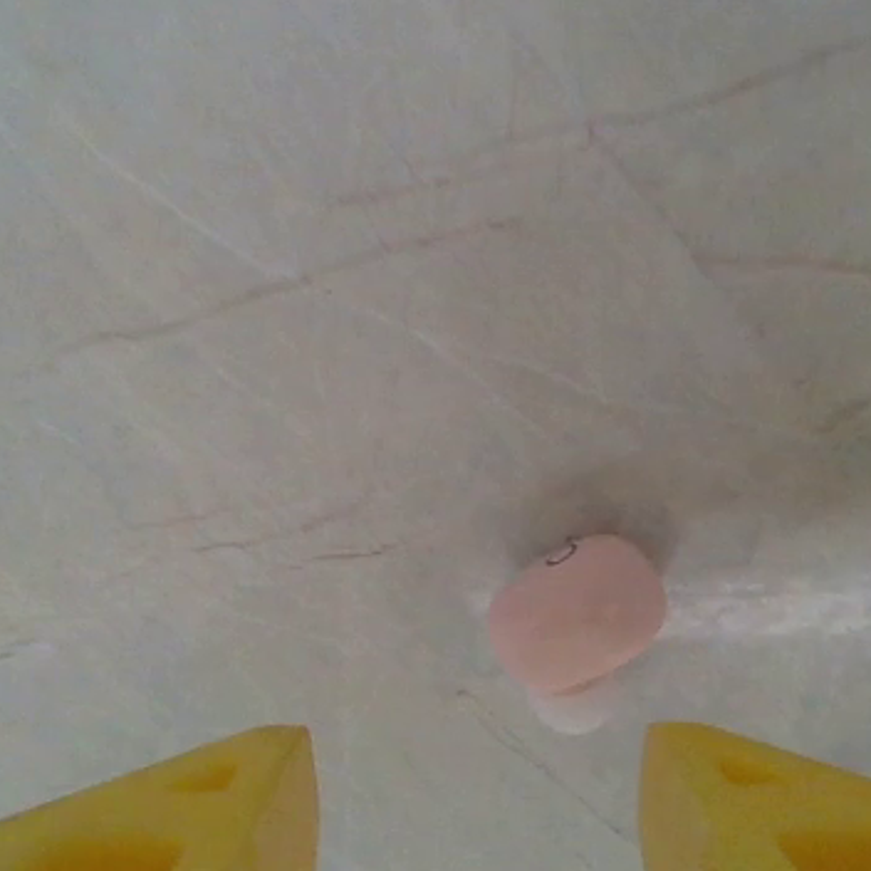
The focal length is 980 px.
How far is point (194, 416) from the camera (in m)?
0.128
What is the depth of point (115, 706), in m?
0.156
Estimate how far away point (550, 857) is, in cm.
14.2
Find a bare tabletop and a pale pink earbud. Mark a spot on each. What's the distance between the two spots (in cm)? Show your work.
Bare tabletop: pixel (174, 184), depth ≈ 11.5 cm
Pale pink earbud: pixel (575, 617), depth ≈ 11.2 cm
Gap across the image ≈ 6.9 cm
Depth gap = 11.5 − 11.2 = 0.3 cm
Straight-line distance = √(gap across the image² + depth gap²) = √(6.9² + 0.3²) = 6.9 cm
